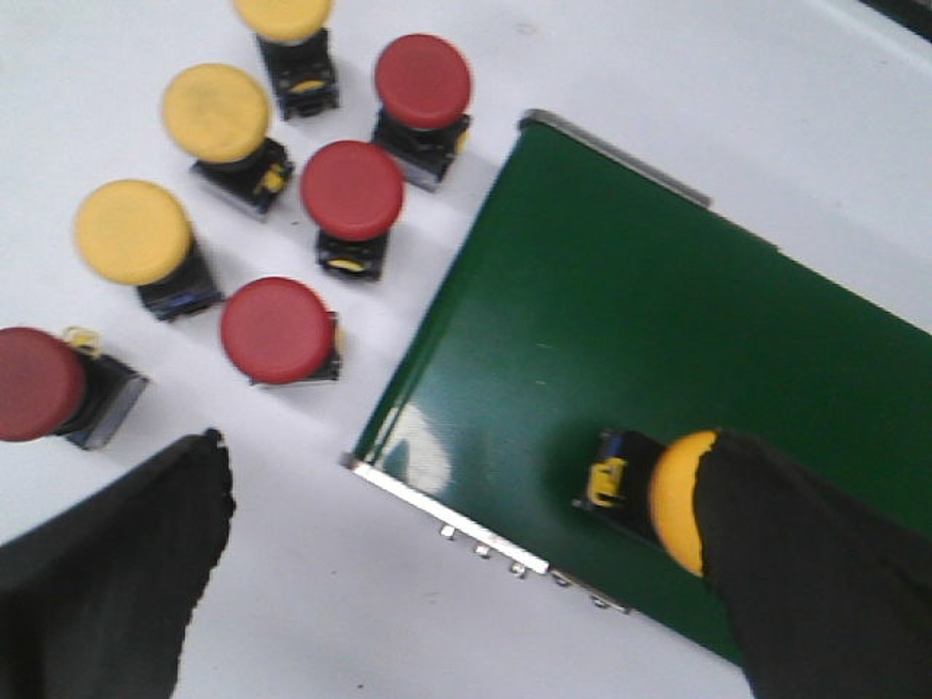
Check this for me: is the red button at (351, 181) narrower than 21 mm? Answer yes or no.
no
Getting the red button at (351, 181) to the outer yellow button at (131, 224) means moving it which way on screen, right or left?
left
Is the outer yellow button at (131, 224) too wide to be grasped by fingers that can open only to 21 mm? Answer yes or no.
yes
